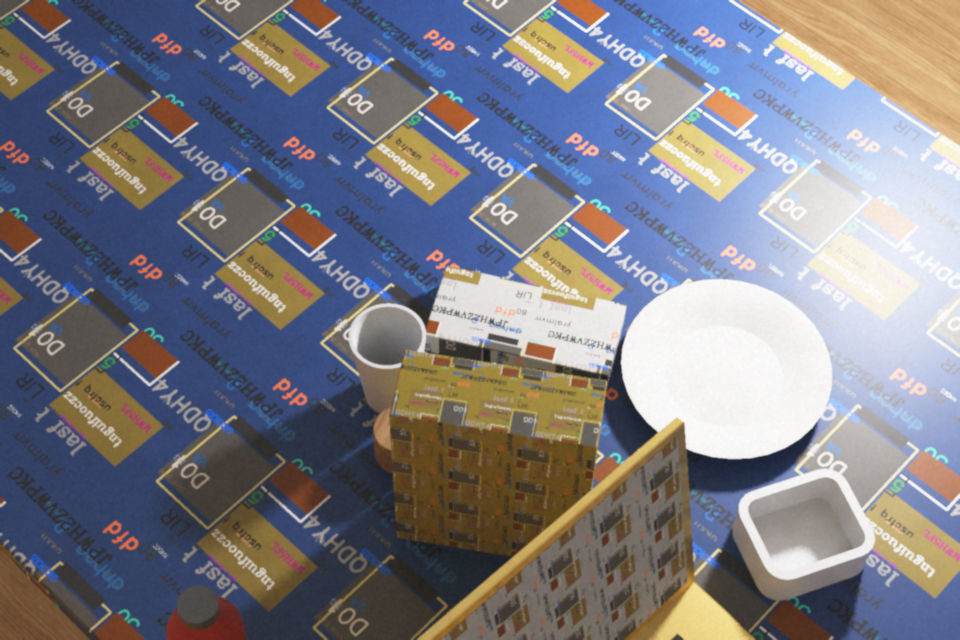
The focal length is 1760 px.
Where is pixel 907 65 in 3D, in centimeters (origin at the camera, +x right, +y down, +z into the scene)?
(64.8, -38.5, 267.0)

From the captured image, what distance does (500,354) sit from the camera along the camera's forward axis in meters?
1.573

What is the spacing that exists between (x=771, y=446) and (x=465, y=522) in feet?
0.926

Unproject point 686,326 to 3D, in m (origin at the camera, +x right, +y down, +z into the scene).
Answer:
(0.189, 0.006, 1.612)

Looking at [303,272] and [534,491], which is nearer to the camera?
[534,491]

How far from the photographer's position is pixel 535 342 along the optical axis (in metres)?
1.575

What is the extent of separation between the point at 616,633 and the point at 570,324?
11.93 inches

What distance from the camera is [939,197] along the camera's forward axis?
5.592ft

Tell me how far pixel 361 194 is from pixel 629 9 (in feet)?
1.192

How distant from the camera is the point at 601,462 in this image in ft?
5.057

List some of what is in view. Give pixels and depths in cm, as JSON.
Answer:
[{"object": "cup", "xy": [385, 347], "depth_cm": 155.8}, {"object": "plate", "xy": [727, 368], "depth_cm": 159.1}]

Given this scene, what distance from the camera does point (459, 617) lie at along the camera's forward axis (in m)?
1.223

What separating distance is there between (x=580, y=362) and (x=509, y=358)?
0.210 ft

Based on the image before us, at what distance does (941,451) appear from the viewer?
5.089 ft

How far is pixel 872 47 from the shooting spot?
268.9 centimetres

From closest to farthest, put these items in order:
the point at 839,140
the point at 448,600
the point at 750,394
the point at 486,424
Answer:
the point at 486,424
the point at 448,600
the point at 750,394
the point at 839,140

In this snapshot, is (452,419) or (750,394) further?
(750,394)

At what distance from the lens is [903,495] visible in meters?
1.527
